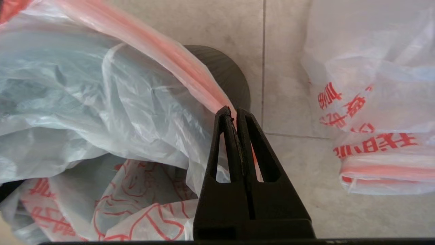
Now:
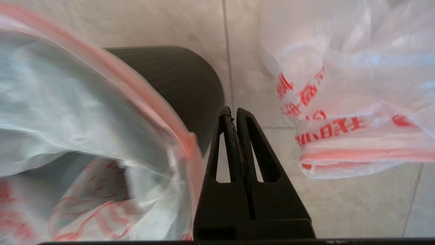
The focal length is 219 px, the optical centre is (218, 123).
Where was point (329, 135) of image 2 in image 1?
[374, 150]
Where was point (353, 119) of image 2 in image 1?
[402, 135]
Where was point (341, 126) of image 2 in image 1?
[388, 142]
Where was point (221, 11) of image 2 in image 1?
[261, 16]
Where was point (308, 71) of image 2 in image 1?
[359, 83]
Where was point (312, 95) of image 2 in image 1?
[359, 107]
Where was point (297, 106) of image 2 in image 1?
[342, 117]
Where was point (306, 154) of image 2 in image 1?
[348, 167]
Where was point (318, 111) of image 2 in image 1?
[366, 124]
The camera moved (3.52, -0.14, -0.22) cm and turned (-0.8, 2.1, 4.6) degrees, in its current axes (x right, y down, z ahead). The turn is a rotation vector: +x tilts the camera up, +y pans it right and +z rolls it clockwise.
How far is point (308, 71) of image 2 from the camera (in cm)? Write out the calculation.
Same point in image 1: (359, 83)
Lens distortion: small
With the camera's turn undone = (359, 83) rotated by (0.8, -2.1, -4.6) degrees = (345, 70)
Parallax in x = 345 - 308 = 37 px
Pixels from centre = 345 - 218 = 127 px
Depth = (focal length · move right - pixels from centre · move ahead) / parallax = (219 · 3.52 - 127 · (-0.22)) / 37 = (770.88 - (-27.94)) / 37 = 798.82 / 37 = 21.6 cm
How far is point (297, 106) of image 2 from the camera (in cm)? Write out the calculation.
Same point in image 1: (342, 117)
Lens distortion: small
With the camera's turn undone = (342, 117) rotated by (0.8, -2.1, -4.6) degrees = (331, 105)
Parallax in x = 331 - 297 = 34 px
Pixels from centre = 331 - 218 = 113 px
Depth = (focal length · move right - pixels from centre · move ahead) / parallax = (219 · 3.52 - 113 · (-0.22)) / 34 = (770.88 - (-24.86)) / 34 = 795.74 / 34 = 23.4 cm
